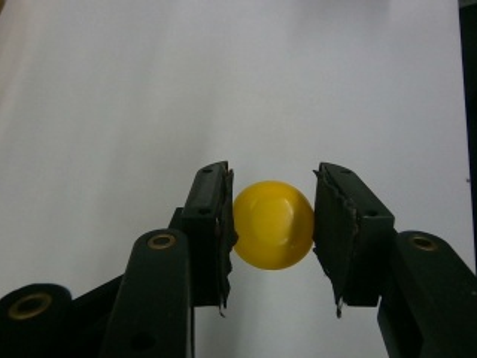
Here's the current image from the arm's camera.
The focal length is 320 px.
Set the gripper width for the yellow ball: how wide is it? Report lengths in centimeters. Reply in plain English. Close to 2.1 cm.
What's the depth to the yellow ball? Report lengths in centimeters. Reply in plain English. I'd estimate 8.8 cm.
